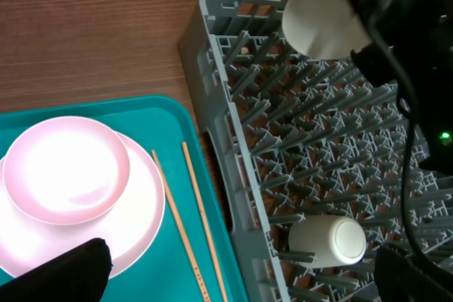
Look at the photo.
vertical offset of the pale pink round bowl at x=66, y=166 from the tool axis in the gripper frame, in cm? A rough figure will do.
down: 9 centimeters
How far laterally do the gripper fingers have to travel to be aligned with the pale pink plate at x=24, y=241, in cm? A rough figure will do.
left: 24 centimeters
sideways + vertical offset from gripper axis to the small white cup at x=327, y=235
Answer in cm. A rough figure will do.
right: 10 centimeters, down: 17 centimeters
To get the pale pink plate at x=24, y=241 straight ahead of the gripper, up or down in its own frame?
down
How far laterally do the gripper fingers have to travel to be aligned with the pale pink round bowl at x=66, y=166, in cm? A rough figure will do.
left: 21 centimeters
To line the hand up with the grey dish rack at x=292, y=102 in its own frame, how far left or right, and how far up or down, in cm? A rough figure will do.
right: 8 centimeters, down: 5 centimeters
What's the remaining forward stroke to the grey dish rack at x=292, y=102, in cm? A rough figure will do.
38 centimeters
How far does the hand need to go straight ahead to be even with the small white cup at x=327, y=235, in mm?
193 millimeters
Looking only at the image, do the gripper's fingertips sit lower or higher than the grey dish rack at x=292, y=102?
lower
